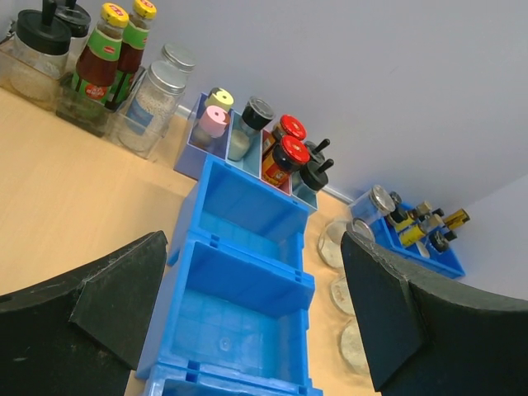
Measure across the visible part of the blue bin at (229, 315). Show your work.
True size ≈ 14.7 cm
Edge pixels: (224, 377), (237, 250)
Size in the image = √((237 − 224)² + (377 − 250)²) = 128 px
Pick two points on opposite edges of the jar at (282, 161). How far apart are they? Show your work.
True size ≈ 5.6 cm
Edge pixels: (272, 151), (293, 172)
Size in the image = √((293 − 272)² + (172 − 151)²) = 30 px
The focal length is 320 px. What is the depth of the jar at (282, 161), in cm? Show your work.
Depth = focal length × true size ÷ size in the image = 320 × 5.6 ÷ 30 = 59.7 cm
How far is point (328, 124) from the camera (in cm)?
74.7
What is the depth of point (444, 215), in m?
0.987
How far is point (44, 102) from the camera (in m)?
0.482
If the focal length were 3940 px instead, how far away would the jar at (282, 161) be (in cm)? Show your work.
Depth = focal length × true size ÷ size in the image = 3940 × 5.6 ÷ 30 = 735.5 cm
